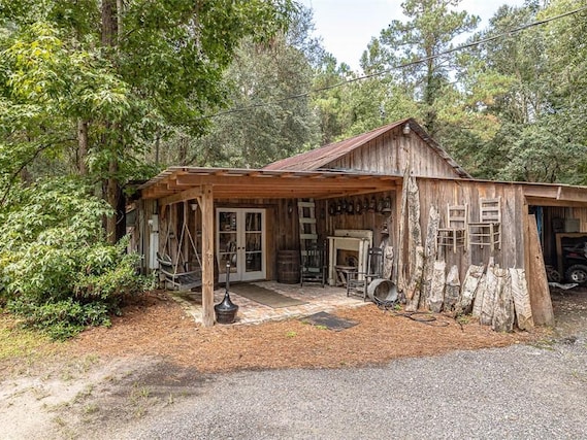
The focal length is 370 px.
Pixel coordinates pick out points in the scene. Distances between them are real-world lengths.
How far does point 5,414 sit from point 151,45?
20.3 ft

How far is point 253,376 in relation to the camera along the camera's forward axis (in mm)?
3506

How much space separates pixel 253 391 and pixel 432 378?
168 cm

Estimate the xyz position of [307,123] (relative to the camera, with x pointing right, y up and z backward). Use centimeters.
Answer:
(60, 408, -1546)

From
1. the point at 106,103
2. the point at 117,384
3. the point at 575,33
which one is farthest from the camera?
the point at 575,33

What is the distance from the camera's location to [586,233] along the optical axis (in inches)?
367

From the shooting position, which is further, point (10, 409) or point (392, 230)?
point (392, 230)

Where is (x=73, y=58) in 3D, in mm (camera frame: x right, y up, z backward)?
(-3072, 2264, -5077)

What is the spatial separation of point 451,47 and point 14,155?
17355 millimetres

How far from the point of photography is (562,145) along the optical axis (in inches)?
481

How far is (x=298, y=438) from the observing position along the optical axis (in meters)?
2.46

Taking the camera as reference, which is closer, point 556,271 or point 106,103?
point 106,103

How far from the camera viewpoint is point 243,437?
97.1 inches

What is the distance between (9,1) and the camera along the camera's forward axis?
5642mm

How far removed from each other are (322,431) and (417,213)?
13.9 ft

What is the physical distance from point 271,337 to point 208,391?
4.95 feet

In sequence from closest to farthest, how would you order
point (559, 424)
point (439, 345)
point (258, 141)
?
1. point (559, 424)
2. point (439, 345)
3. point (258, 141)

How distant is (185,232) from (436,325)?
5126 millimetres

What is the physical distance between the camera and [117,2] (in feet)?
22.4

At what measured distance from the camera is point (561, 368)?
12.2ft

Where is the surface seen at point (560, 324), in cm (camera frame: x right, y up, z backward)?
(380, -148, -528)

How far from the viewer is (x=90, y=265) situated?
501cm

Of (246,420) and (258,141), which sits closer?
(246,420)
